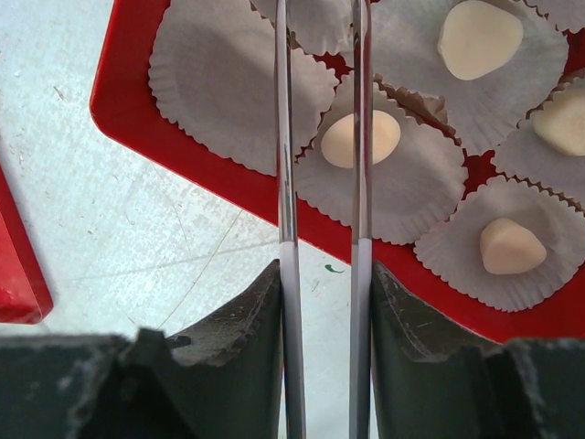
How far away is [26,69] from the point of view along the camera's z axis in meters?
0.227

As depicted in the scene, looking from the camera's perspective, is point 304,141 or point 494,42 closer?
point 494,42

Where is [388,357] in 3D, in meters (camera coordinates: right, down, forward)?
(0.023, 0.033, 0.092)

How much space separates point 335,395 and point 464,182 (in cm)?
20.3

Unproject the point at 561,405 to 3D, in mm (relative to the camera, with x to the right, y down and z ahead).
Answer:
(21, 15, 29)

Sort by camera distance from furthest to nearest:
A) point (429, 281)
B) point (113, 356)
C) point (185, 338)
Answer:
point (429, 281), point (185, 338), point (113, 356)

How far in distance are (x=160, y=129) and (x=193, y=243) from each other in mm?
92

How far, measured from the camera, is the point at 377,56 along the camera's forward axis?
177 millimetres

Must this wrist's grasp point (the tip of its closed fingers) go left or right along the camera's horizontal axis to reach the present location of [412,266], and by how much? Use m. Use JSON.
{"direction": "right", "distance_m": 0.053}

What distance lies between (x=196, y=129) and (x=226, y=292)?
4.79 inches

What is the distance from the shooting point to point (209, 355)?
6.7 cm

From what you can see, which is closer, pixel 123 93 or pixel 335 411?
pixel 123 93

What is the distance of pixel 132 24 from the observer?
15.7 cm

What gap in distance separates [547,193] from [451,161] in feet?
0.167

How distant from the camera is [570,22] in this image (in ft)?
0.500

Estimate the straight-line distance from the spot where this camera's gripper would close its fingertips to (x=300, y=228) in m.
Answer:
0.035

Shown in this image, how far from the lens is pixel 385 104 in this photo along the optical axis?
0.183 meters

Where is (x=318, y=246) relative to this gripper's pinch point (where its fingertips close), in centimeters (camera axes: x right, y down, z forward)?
(-0.1, -0.6, 2.4)

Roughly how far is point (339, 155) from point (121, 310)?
0.208 metres

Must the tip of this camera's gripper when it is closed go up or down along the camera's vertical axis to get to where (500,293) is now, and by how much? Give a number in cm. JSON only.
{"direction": "down", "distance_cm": 2.4}

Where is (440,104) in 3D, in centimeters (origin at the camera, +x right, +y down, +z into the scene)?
(6.9, -5.3, 17.7)

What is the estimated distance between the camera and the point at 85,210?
26.5 cm

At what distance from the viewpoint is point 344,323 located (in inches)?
10.74

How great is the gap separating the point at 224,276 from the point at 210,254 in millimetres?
19

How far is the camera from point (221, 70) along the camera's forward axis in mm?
199

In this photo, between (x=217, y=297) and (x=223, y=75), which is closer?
(x=223, y=75)

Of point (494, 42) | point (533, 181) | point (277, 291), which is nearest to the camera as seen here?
point (277, 291)
